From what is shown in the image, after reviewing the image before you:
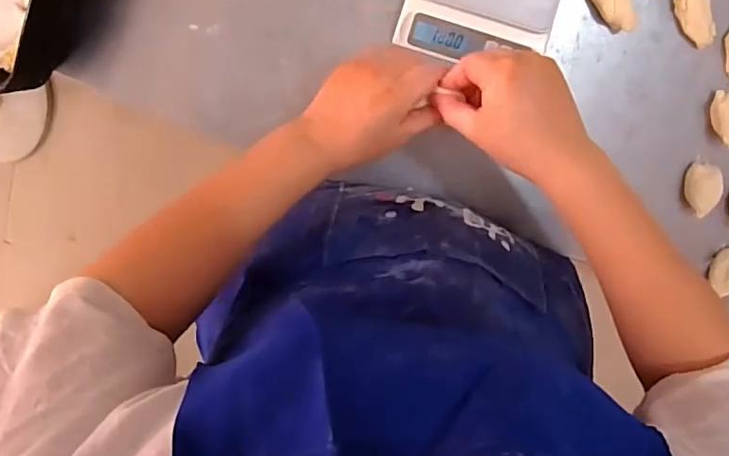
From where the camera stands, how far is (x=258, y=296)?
1.454 feet

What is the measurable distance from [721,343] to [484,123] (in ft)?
0.80

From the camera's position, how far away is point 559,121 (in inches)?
15.31

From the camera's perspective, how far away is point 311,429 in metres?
0.22

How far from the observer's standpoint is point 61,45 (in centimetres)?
54.9

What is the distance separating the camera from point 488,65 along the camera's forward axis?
39.2cm

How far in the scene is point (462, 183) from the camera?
24.11 inches

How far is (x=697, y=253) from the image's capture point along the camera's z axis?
61.8cm

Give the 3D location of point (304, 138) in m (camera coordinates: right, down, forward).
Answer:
(-0.047, -0.069, 0.446)

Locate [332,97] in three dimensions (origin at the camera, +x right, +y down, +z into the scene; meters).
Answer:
(-0.025, -0.102, 0.451)

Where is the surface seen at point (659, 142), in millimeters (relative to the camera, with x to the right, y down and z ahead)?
(325, -82, 578)

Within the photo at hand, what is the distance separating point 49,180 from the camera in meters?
1.36

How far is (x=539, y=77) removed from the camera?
38.6 centimetres
